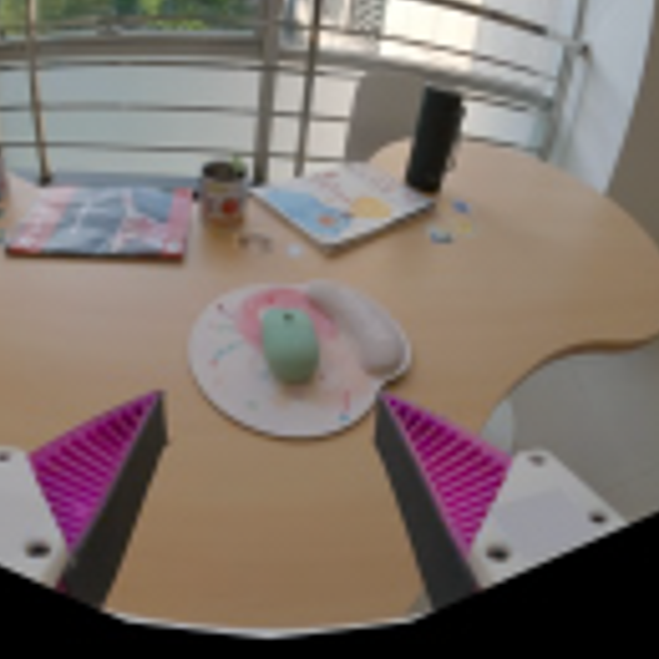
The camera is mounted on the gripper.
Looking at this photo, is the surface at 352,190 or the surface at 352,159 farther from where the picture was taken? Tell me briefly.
The farther one is the surface at 352,159.
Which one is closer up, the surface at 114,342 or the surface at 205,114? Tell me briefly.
The surface at 114,342 is closest.
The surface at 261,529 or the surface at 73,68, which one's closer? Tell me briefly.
The surface at 261,529 is the nearer one.
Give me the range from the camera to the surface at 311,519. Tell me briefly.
The depth is 36.6 centimeters.
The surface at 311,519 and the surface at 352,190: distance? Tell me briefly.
Estimated: 59.8 centimeters.
